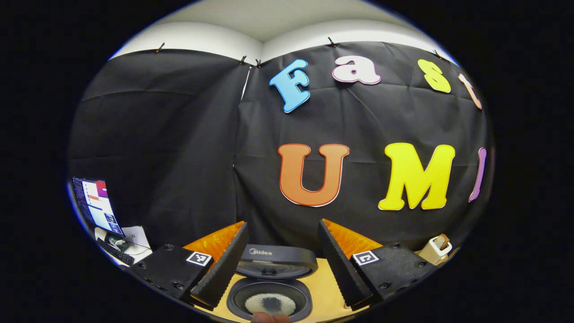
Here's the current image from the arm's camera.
Point x=296, y=65 appears at a camera distance of 595 mm.
Looking at point x=288, y=148 and point x=299, y=264, what sits nearer the lens is point x=299, y=264.
The 3D distance between point x=296, y=65 and point x=280, y=147 comes to 530 mm.
The depth of point x=223, y=80 is 638 mm.
In camera coordinates, point x=263, y=63 has a depth of 724 mm.
